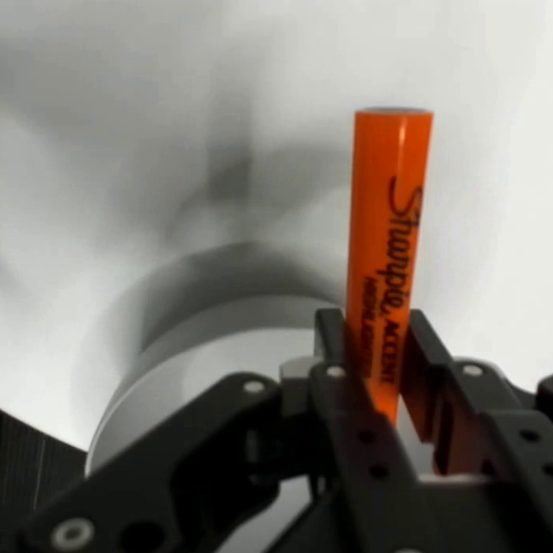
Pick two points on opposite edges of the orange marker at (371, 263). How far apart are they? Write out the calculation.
Physical size ≈ 1.6 cm
Edges: (348, 261), (413, 269)
Apparent size = √((413 − 348)² + (269 − 261)²) = 65 px
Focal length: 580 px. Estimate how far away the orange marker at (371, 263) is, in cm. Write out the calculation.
Distance = focal length × physical size ÷ apparent size = 580 × 1.6 ÷ 65 = 14.3 cm
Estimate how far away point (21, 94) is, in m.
0.23
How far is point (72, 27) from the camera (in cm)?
22.5
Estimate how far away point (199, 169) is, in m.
0.26
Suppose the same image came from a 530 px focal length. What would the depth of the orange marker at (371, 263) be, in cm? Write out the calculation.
Distance = focal length × physical size ÷ apparent size = 530 × 1.6 ÷ 65 = 13.0 cm
